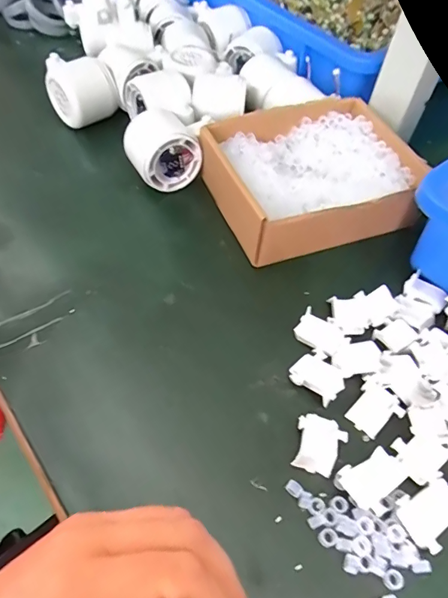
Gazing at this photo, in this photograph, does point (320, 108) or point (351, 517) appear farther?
point (320, 108)

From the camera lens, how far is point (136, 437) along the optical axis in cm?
26.3

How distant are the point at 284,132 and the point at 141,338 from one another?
0.250 meters

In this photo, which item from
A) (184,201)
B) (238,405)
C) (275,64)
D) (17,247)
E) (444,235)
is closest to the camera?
(238,405)

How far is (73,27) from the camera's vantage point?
587 millimetres

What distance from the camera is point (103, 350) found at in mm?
294

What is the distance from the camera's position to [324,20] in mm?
608

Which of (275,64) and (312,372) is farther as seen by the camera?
(275,64)

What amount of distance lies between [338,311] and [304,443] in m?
0.107

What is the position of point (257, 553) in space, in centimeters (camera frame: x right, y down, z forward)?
(1.8, 13.7, 23.0)

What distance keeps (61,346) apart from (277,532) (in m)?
0.182

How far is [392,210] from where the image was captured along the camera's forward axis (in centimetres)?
35.5

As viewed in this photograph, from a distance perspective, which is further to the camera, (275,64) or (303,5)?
(303,5)

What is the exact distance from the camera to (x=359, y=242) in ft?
1.233

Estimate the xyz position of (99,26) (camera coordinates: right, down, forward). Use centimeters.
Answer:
(-14.9, -32.6, 51.2)

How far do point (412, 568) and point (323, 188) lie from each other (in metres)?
0.287

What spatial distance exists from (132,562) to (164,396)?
0.128 m

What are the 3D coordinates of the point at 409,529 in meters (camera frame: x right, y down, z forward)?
(0.102, 0.126, 0.234)

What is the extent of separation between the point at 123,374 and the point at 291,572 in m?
0.152

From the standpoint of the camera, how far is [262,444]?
0.871 feet

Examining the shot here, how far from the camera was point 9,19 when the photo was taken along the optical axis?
0.593 m

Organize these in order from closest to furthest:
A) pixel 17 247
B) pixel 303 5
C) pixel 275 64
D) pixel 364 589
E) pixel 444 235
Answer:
pixel 364 589 → pixel 444 235 → pixel 17 247 → pixel 275 64 → pixel 303 5

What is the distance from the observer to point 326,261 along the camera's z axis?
362mm
